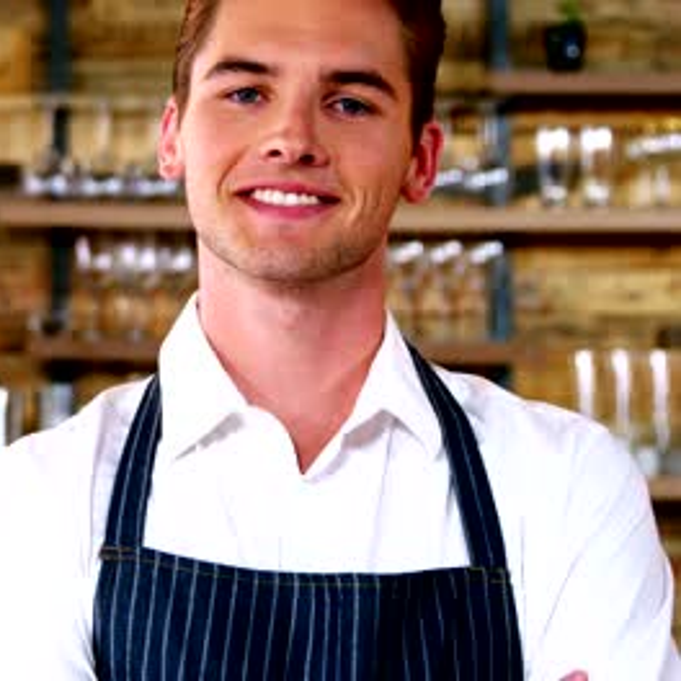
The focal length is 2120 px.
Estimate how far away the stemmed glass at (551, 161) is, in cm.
495.7
